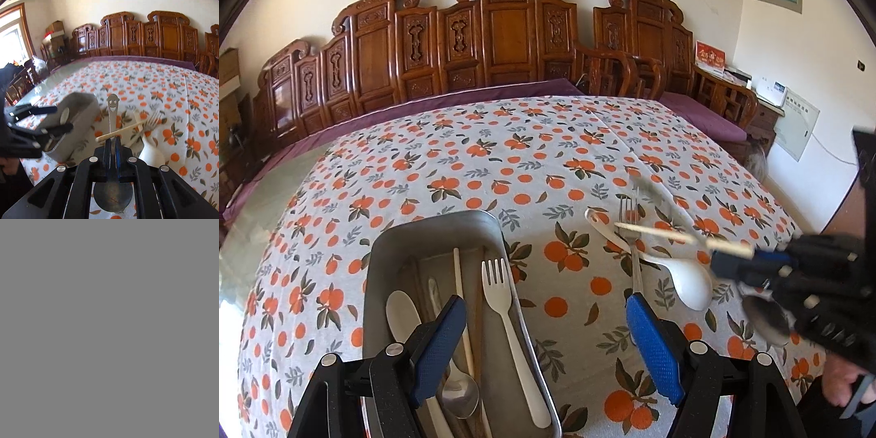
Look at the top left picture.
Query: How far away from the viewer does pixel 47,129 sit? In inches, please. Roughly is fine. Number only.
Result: 5
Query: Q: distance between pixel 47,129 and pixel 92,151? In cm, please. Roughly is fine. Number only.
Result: 13
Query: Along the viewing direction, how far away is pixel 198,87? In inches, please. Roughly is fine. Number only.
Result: 13
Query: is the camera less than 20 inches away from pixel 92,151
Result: Yep.
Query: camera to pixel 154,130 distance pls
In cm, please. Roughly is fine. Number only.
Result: 23
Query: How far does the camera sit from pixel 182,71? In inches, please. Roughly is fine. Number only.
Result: 18
